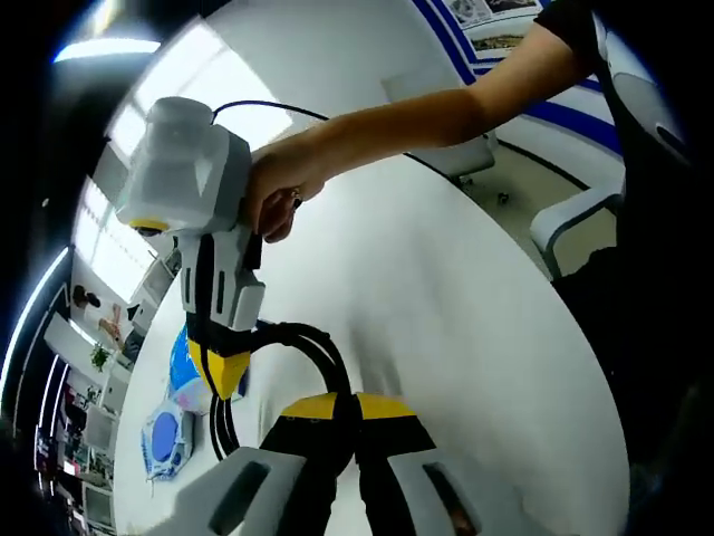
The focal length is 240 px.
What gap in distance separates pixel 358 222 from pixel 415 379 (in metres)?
0.214

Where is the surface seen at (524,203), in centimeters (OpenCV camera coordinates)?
(99.2, -46.0, 104.4)

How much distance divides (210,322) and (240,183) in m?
0.095

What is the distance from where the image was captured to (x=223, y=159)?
9.8 centimetres

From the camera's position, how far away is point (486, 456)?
0.287ft

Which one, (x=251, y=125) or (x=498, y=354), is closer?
(x=498, y=354)

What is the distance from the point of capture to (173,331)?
1.605 feet

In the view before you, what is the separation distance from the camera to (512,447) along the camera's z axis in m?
0.082

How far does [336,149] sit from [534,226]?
0.393 meters

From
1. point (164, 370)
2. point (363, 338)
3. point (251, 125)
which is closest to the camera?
point (363, 338)

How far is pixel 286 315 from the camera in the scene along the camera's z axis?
0.844ft

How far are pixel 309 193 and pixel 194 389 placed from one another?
0.236 m

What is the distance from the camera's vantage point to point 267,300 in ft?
0.986

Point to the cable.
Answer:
[301, 346]

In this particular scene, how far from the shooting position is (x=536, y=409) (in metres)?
0.088

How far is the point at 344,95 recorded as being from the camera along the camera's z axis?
1.530 m

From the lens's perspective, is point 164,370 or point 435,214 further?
point 164,370

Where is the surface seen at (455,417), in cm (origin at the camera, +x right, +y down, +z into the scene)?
(6.0, 7.8, 11.3)
